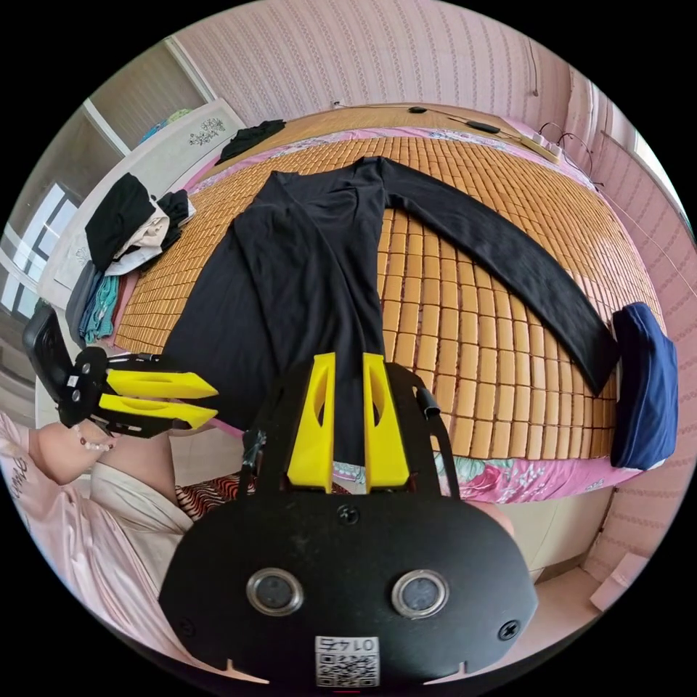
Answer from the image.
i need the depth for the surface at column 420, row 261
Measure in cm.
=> 23.4 cm or so.
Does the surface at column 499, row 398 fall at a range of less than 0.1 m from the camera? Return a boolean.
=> False
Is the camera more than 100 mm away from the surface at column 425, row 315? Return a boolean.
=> True
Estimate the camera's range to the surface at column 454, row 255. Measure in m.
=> 0.226 m, roughly.
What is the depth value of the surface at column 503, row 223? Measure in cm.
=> The surface at column 503, row 223 sits about 22.5 cm away.
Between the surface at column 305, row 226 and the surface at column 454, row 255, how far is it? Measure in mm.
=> Approximately 225 mm.
